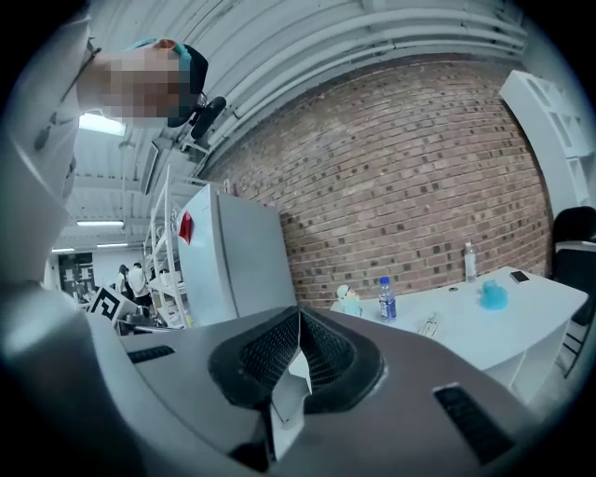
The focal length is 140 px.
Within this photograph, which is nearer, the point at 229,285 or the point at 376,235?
the point at 229,285

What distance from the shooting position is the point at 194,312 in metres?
0.710

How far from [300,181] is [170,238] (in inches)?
40.58

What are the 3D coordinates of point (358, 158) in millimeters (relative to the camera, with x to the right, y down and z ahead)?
(393, -511, 796)

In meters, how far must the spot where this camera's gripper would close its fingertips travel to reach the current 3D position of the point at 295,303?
0.970

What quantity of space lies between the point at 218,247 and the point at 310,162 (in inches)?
33.32

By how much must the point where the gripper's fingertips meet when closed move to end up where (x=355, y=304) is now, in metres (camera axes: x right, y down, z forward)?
(0.233, 0.206, 0.387)

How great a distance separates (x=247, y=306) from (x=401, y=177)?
1.092 metres

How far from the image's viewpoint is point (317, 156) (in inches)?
36.81

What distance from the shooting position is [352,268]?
0.843m

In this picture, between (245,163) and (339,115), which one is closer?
(339,115)

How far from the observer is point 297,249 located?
103.7 centimetres

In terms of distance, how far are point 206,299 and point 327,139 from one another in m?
1.265

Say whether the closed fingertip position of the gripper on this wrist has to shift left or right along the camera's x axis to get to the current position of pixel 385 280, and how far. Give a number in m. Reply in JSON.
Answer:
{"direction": "right", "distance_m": 0.375}

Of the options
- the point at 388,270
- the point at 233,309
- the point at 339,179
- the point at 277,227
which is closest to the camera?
the point at 233,309

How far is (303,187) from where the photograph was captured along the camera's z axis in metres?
0.999

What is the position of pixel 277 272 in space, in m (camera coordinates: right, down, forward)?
(-0.128, 0.221, 0.868)

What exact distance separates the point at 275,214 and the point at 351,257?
1.966ft

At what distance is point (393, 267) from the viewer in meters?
0.720

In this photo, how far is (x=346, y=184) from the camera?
84.3 centimetres

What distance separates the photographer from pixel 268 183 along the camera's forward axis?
1163 millimetres

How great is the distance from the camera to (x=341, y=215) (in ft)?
2.857

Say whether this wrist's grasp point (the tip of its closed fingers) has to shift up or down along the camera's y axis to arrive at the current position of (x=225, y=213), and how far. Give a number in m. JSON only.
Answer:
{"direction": "up", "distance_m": 0.166}

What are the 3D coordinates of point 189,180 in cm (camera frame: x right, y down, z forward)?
(-94.0, -50.2, 99.6)

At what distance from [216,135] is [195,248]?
1341mm

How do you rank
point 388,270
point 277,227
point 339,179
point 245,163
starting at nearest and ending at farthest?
point 388,270 → point 339,179 → point 277,227 → point 245,163

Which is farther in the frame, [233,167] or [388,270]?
[233,167]
